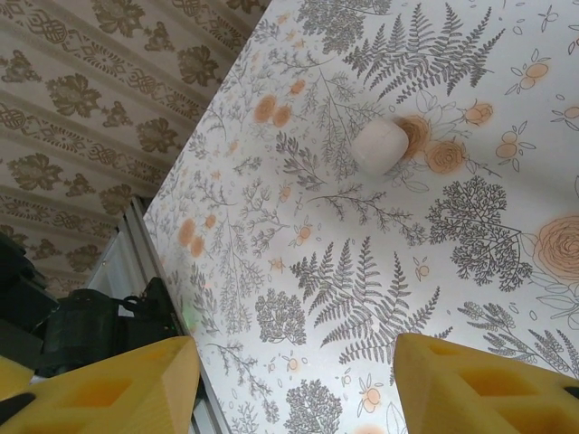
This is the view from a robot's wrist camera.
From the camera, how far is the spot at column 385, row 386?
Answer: 256 millimeters
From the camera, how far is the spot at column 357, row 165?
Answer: 331 millimeters
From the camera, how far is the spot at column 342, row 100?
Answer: 369 millimeters
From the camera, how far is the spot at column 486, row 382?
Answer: 72 millimeters
